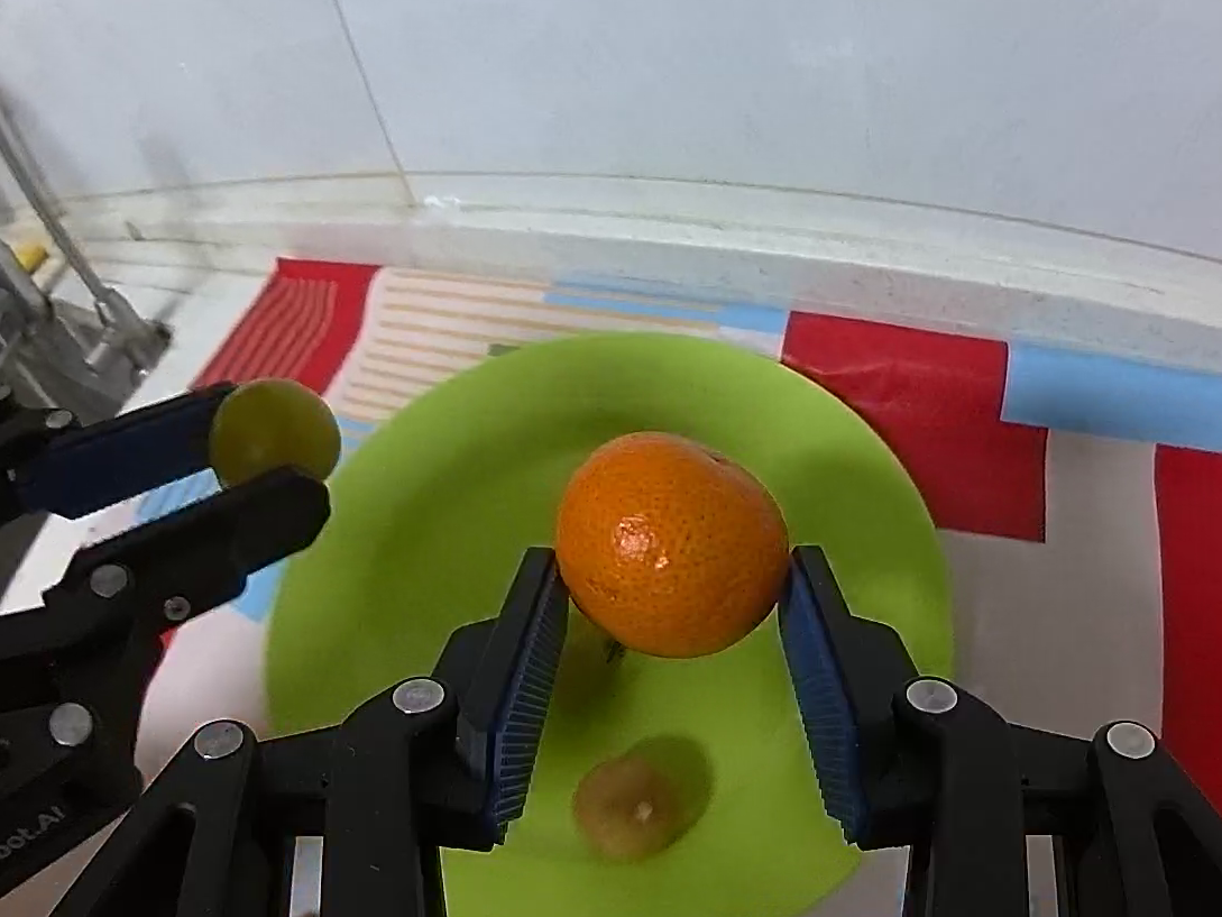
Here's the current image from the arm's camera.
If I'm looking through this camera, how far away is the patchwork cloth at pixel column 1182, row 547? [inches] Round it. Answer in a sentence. The camera is separated from the patchwork cloth at pixel column 1182, row 547 by 7 inches.
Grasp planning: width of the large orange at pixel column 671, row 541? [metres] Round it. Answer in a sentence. In reality, the large orange at pixel column 671, row 541 is 0.04 metres wide.
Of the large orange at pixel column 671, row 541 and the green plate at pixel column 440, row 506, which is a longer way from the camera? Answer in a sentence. When the large orange at pixel column 671, row 541 and the green plate at pixel column 440, row 506 are compared by camera distance, the farther is the green plate.
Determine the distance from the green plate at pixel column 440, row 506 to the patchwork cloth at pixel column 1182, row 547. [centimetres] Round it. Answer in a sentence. In the real scene, the green plate at pixel column 440, row 506 and the patchwork cloth at pixel column 1182, row 547 are separated by 27 centimetres, point to point.
